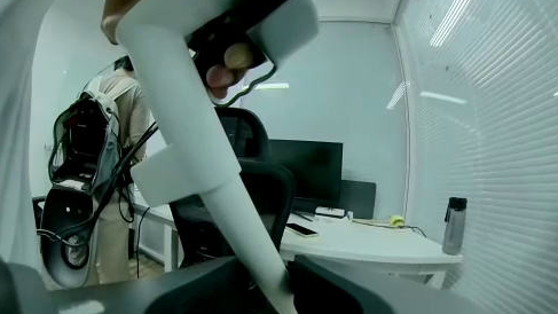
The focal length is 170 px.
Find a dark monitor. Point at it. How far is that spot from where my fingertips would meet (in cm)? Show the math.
Where the fingertips would meet: pixel (260, 249), depth ≈ 10.7 cm
Dark monitor: pixel (315, 163), depth ≈ 101.3 cm
Ahead = object depth − fingertip depth = 101.3 − 10.7 = 90.6 cm
Right of the fingertips ≈ 27.2 cm
Down from the fingertips ≈ -8.6 cm
Total distance = √(ahead² + right² + down²) = √(90.6² + 27.2² + (-8.6)²) = 95.0 cm
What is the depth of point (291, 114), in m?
1.238
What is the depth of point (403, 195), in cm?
97.5
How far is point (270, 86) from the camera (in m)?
1.304
